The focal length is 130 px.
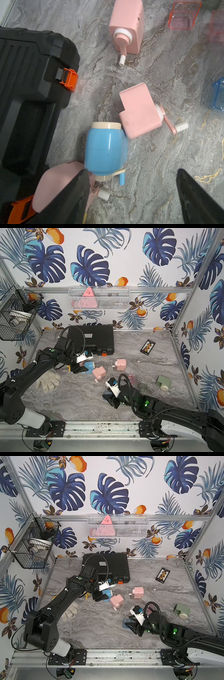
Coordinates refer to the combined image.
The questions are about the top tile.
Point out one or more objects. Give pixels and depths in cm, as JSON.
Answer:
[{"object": "blue pencil sharpener", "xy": [106, 147], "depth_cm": 18.4}]

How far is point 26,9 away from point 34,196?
44.6 cm

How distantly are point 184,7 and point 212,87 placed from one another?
189 millimetres

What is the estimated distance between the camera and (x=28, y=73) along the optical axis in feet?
0.802

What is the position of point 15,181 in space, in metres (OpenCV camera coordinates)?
(-0.142, 0.098, 0.224)

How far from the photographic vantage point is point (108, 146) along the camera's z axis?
0.183m

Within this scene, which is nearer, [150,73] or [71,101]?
[150,73]

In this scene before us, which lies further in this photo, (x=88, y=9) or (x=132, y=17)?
(x=88, y=9)

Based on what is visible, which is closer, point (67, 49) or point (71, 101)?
point (67, 49)

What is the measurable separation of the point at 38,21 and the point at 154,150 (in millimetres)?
430

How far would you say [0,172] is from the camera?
0.751ft

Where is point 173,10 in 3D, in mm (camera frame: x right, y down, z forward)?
(143, -223, 263)

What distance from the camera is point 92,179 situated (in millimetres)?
226

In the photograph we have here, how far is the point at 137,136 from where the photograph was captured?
0.667 ft

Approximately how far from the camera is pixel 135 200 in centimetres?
23.7

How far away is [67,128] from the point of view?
295 millimetres

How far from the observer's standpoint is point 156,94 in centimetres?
25.2

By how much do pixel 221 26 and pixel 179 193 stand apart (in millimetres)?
338
